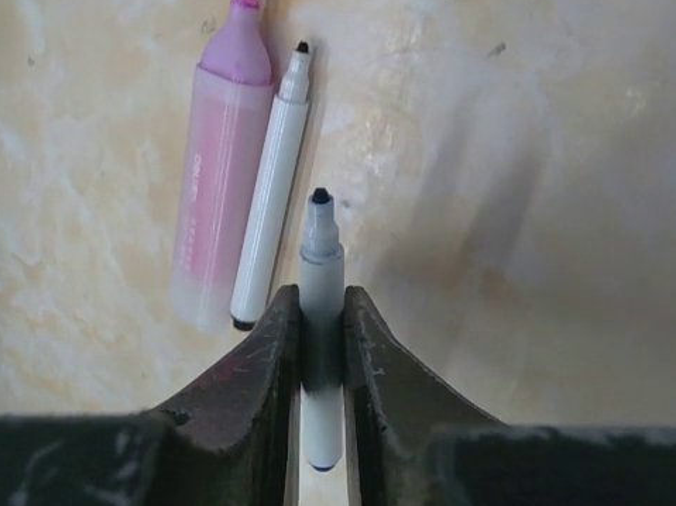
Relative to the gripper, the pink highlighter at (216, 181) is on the left.
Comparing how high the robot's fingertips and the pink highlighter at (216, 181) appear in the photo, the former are lower.
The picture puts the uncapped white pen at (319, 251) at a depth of 12.1 cm.
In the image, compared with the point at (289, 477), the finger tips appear higher.
